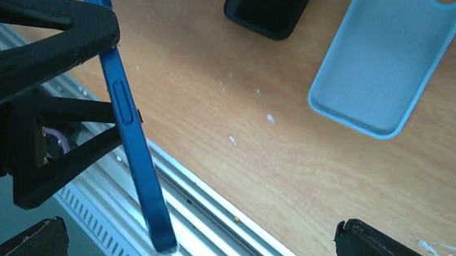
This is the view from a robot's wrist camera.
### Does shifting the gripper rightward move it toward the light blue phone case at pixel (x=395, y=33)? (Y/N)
Y

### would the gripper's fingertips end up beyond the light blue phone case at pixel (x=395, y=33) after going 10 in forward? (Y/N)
Y

